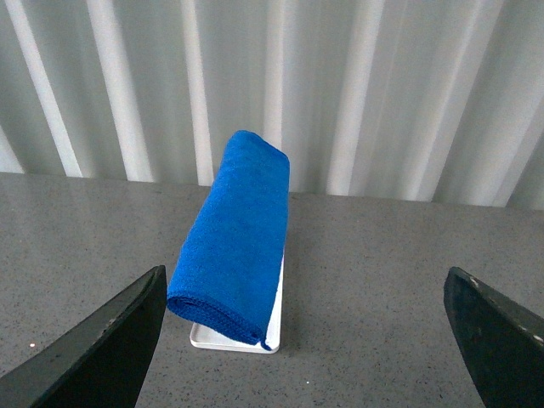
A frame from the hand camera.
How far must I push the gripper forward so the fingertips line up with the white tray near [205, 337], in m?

around 0.193 m

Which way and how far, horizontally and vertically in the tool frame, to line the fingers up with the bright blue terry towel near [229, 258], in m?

left by 0.046 m, down by 0.120 m

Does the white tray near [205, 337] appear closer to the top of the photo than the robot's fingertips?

nope

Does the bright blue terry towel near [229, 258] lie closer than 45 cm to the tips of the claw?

yep

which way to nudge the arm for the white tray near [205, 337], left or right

left

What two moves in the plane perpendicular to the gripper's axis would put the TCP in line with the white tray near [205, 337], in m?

left by 0.087 m, down by 0.262 m

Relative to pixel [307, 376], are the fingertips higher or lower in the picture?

higher

